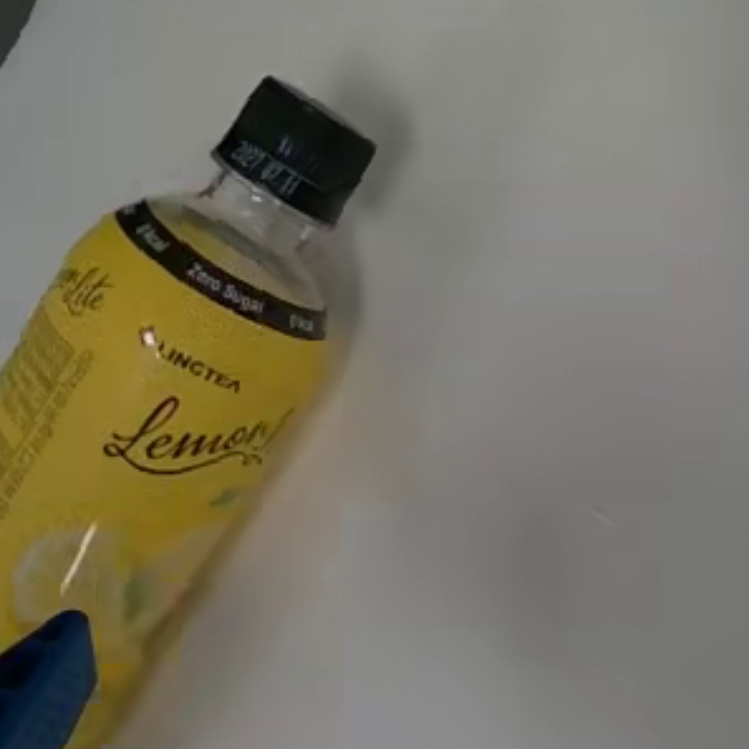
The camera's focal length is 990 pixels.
Prompt: Relative to the black cap near x=293, y=147, how far left/right, up/down and forward/back is the bottle near x=160, y=377, using the camera's directions?
(1) right by 2.6 centimeters / up by 4.9 centimeters / back by 0.9 centimeters
(2) left by 2.6 centimeters / down by 4.9 centimeters / back by 0.9 centimeters
(3) right by 2.6 centimeters / down by 4.9 centimeters / back by 0.9 centimeters
(4) left by 2.6 centimeters / up by 4.9 centimeters / back by 0.9 centimeters
Response: (2) left by 2.6 centimeters / down by 4.9 centimeters / back by 0.9 centimeters

Prompt: Is the black cap near x=293, y=147 less broad than 4.3 centimeters?
(1) Yes
(2) No
Response: (1) Yes

